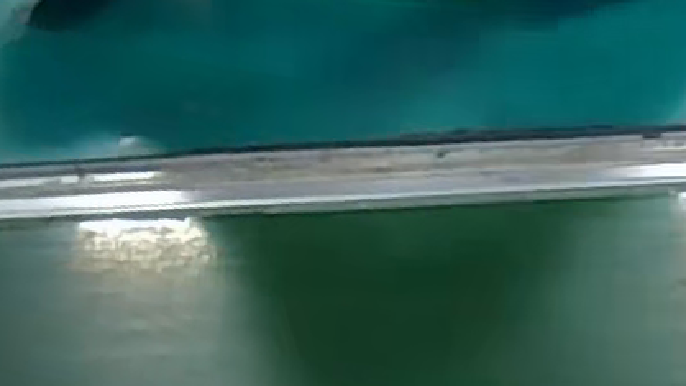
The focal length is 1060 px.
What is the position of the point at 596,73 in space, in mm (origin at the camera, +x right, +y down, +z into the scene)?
(176, -83, 722)

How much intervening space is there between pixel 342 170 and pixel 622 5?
0.27m

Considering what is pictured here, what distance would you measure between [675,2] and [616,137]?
21.7cm

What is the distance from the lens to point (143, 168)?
60.1cm

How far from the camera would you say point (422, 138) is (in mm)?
577

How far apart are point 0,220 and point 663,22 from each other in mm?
444

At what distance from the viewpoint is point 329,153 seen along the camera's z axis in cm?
58.4

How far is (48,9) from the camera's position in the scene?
80.4 cm

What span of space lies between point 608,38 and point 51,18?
40.3 centimetres

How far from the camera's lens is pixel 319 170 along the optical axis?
0.57m

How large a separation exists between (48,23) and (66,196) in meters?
0.25

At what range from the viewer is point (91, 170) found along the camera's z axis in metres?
0.60

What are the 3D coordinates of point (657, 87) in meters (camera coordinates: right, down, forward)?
(0.221, -0.074, 0.726)

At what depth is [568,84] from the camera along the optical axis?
722mm

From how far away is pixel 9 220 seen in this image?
0.58 metres

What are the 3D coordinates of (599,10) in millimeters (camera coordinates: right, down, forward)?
(178, -127, 718)

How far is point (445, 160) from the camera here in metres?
0.56
